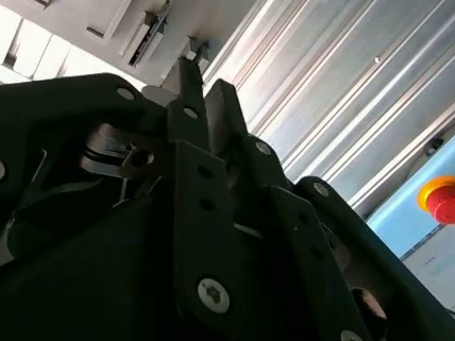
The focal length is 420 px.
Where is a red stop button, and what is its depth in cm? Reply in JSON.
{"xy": [450, 202], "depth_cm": 31.1}
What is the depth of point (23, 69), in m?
0.326
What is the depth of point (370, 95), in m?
0.326
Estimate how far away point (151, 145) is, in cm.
11.1
